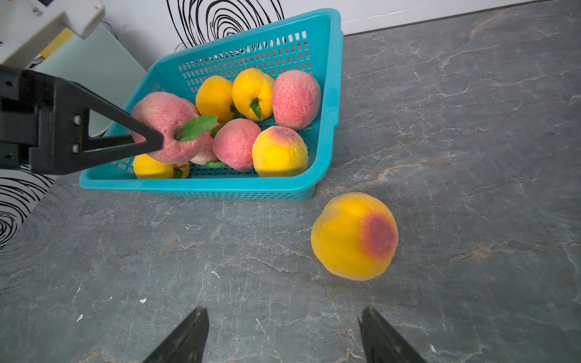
| forward distance from the gripper tips along the approach axis to the basket @ (x=195, y=185) | 119mm |
| the basket @ (x=195, y=185) side relative to gripper (left/right) | left |
